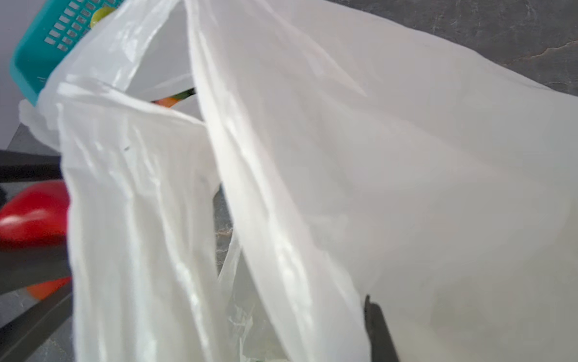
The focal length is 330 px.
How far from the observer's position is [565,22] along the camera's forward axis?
0.234 metres

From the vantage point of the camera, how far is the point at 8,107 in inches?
26.71

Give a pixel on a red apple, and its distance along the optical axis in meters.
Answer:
(33, 214), 0.147 meters

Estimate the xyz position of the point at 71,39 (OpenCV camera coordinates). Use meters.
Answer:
(-0.286, -0.183, 0.494)

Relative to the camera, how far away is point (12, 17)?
635 mm

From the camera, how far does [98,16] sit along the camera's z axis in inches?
17.33

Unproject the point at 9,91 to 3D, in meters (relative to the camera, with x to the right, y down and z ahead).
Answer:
(-0.472, -0.153, 0.670)

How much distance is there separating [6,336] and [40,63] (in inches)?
16.79

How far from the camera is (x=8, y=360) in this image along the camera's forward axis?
0.164 metres

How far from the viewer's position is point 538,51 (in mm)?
243

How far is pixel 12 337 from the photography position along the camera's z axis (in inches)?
6.46

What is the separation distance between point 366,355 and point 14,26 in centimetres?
79.3

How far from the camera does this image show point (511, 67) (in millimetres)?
254
